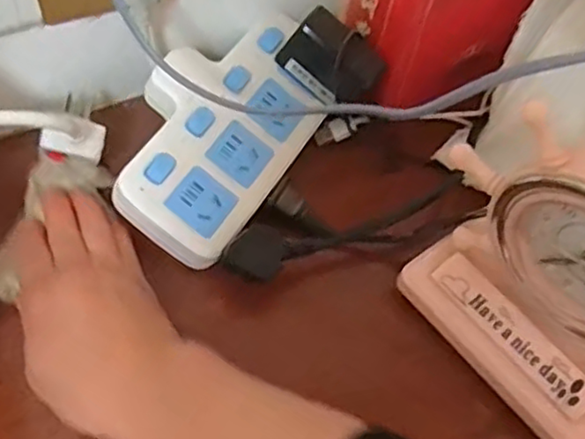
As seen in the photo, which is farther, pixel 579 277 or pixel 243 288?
pixel 243 288

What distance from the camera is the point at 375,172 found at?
46.2 centimetres

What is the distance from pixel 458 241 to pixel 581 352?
0.090 m

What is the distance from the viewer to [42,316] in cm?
32.8

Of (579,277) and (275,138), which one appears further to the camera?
(275,138)

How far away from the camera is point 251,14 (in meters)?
0.475

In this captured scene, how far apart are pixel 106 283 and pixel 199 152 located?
10.1 cm

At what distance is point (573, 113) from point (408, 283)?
0.163m

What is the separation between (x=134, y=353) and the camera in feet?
1.059

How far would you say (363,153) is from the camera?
461 mm

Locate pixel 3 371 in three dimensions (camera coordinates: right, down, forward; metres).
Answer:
(-0.163, 0.086, 0.360)

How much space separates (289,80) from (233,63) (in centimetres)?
3.8

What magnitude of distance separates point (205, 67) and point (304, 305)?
0.162 metres

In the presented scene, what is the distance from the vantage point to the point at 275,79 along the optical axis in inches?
17.07

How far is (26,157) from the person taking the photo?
45.6 cm

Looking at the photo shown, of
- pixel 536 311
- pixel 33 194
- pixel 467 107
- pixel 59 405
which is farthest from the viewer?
pixel 467 107

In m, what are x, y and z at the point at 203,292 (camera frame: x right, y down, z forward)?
(-0.054, 0.045, 0.399)

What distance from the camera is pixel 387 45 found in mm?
423

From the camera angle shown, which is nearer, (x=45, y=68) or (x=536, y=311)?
(x=536, y=311)

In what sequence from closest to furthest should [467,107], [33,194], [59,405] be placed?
[59,405] → [33,194] → [467,107]

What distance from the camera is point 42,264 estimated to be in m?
0.360

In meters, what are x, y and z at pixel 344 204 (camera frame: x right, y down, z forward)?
(0.035, -0.010, 0.465)

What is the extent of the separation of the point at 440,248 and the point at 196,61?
7.46 inches
